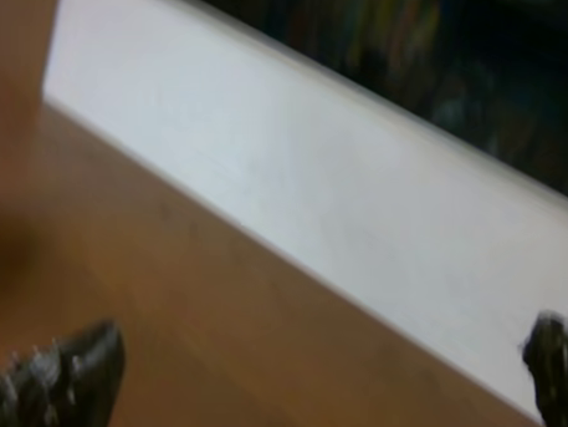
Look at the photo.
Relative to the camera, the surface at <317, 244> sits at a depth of 83.9 cm.
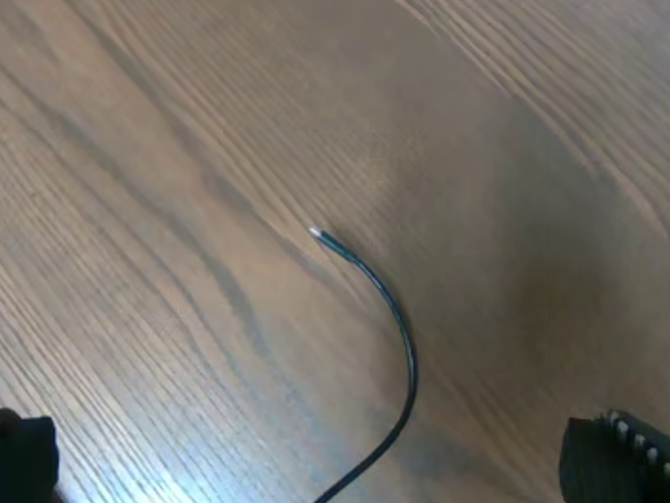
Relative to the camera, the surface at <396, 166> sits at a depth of 41.4 cm.
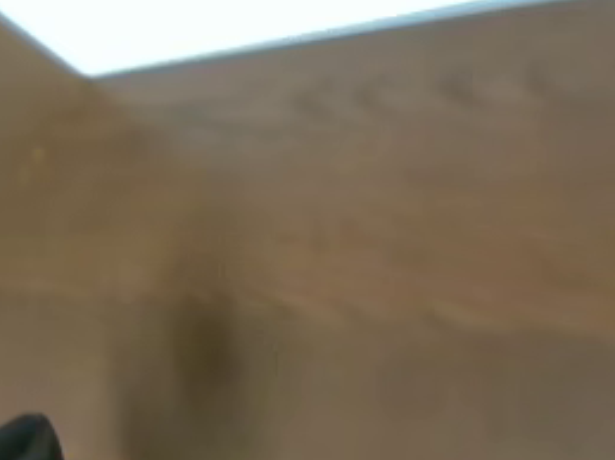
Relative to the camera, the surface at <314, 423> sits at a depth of 66.9 cm.
